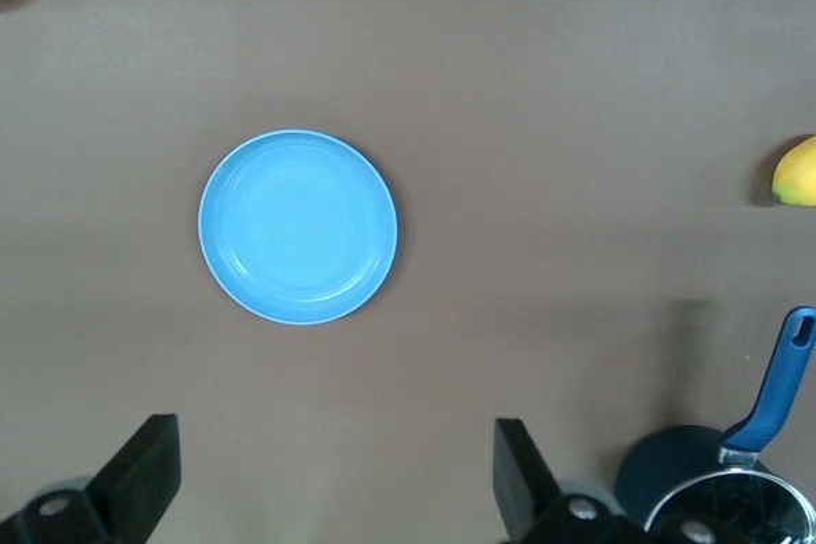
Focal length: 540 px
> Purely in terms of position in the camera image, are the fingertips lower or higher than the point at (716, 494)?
Higher
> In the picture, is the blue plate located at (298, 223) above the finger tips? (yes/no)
Yes
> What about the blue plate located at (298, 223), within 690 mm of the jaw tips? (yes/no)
Yes
